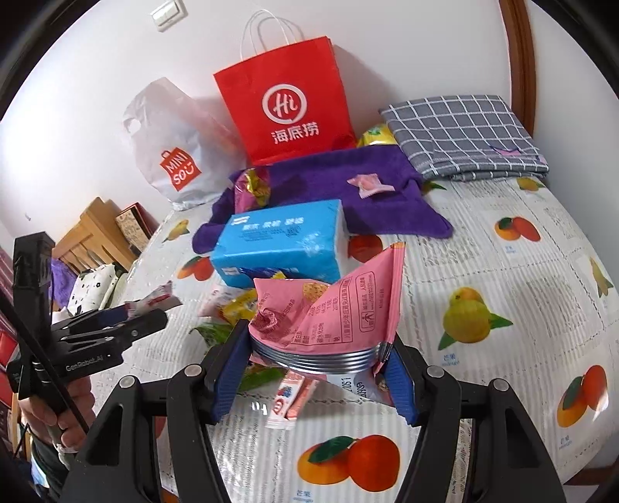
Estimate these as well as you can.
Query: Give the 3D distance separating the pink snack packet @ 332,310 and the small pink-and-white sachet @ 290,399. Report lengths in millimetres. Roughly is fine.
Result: The direct distance between the pink snack packet @ 332,310 and the small pink-and-white sachet @ 290,399 works out to 105 mm.
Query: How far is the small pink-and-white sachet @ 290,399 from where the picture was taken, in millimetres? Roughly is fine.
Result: The small pink-and-white sachet @ 290,399 lies at roughly 159 mm from the camera.
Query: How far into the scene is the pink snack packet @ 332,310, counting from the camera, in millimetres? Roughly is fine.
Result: Relative to the camera, the pink snack packet @ 332,310 sits at a depth of 100 mm.
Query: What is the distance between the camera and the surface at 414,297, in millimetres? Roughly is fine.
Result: The estimated depth of the surface at 414,297 from the camera is 231 mm.
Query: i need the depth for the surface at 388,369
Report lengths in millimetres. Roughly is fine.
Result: The surface at 388,369 lies at roughly 90 mm from the camera.
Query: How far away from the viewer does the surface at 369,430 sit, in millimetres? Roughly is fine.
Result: The distance between the lens and the surface at 369,430 is 157 mm.
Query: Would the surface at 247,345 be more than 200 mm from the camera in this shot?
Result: no
